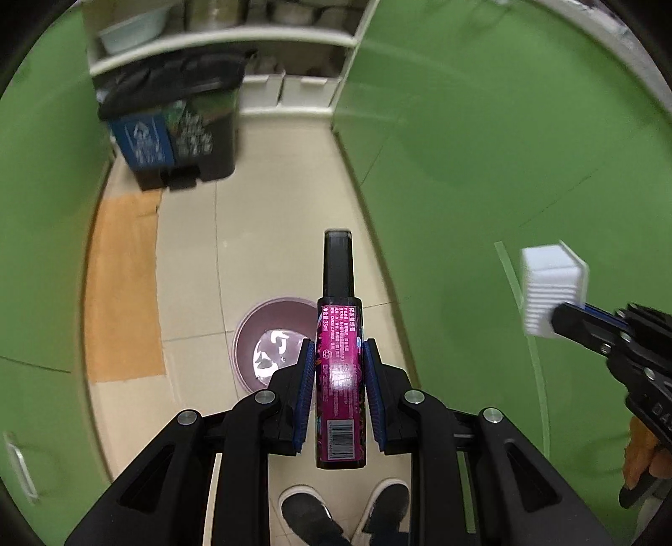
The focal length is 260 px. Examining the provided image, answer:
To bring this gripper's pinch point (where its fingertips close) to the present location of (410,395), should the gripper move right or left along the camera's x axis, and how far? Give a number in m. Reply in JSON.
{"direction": "right", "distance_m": 0.024}

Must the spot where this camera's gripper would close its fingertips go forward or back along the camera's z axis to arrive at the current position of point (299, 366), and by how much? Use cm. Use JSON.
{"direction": "back", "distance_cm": 2.8}

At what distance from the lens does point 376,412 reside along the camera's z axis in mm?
79

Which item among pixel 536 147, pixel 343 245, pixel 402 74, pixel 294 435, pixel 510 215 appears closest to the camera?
pixel 294 435

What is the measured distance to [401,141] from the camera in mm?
546

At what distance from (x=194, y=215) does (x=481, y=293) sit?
2.555ft

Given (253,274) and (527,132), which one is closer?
(527,132)

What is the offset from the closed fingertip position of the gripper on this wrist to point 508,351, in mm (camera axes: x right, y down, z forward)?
(287, 77, 229)

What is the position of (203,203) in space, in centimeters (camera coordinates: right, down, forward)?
(-42.1, -25.3, 69.9)

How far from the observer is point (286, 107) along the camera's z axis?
0.821 m

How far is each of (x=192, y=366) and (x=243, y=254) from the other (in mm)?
332

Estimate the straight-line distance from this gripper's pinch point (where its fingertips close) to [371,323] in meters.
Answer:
0.594

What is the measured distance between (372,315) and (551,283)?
0.620 m

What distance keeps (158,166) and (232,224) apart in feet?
1.038

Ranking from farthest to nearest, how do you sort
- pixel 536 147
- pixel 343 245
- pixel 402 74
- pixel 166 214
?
pixel 166 214 > pixel 402 74 > pixel 536 147 > pixel 343 245

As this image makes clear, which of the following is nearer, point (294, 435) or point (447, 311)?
point (294, 435)

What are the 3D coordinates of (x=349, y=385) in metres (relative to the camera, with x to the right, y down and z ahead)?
(0.005, 0.044, 0.107)

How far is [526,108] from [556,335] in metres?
0.345

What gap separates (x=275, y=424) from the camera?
71 mm

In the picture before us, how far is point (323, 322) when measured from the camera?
0.393 feet

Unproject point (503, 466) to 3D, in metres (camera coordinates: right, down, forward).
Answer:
(0.043, 0.047, 0.044)

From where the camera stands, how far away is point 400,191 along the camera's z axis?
1.958 feet

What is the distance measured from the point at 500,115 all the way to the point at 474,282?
298 millimetres

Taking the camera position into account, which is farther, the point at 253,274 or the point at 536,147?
the point at 253,274

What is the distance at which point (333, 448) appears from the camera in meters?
0.097

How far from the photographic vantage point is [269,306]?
46.5 cm

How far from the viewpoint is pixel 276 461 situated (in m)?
0.516
